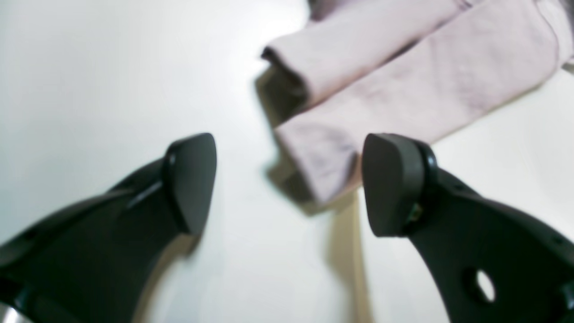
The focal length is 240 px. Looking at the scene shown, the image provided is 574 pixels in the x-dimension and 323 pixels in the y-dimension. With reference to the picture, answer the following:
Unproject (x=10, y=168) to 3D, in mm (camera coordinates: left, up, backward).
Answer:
(127, -2, -107)

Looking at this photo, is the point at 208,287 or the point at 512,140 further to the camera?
the point at 512,140

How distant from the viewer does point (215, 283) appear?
0.374ft

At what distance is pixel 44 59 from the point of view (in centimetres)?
11.9

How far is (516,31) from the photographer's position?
164 mm

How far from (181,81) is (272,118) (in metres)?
0.051

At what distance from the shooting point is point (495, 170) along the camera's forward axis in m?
0.157

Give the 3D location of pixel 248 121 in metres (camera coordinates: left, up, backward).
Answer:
(0.023, 0.023, -0.130)

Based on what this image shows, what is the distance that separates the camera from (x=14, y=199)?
0.105m

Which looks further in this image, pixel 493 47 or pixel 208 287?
pixel 493 47

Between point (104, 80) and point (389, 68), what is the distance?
0.154m

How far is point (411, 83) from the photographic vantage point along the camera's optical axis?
14.7 centimetres

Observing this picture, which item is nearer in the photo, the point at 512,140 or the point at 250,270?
the point at 250,270

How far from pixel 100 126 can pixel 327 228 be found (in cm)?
12.3

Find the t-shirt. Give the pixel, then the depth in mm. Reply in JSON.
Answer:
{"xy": [403, 85], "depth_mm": 146}

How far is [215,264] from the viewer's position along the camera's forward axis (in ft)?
0.379

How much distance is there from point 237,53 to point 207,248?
104 millimetres

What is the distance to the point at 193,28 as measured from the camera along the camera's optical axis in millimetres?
134
